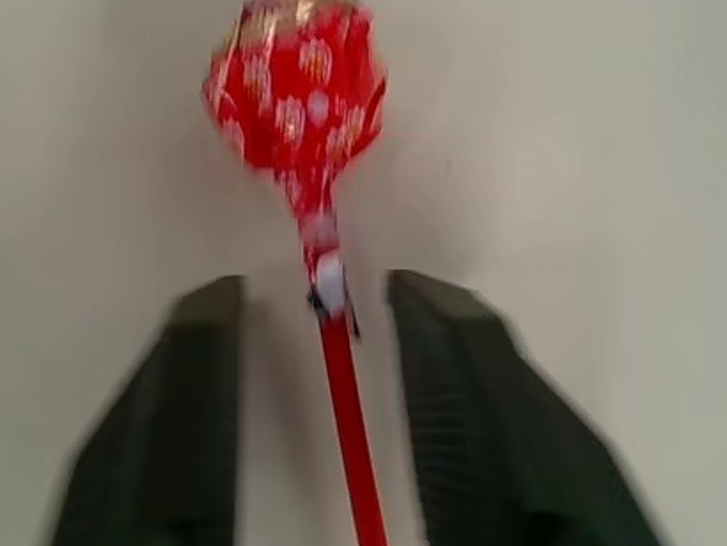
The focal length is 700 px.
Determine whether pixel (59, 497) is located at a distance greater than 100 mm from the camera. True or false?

false

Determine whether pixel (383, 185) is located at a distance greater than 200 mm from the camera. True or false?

false

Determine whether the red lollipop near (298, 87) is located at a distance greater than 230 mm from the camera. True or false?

false

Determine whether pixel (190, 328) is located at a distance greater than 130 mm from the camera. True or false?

false

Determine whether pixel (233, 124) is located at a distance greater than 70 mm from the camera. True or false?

true

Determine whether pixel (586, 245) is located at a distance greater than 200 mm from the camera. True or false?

false

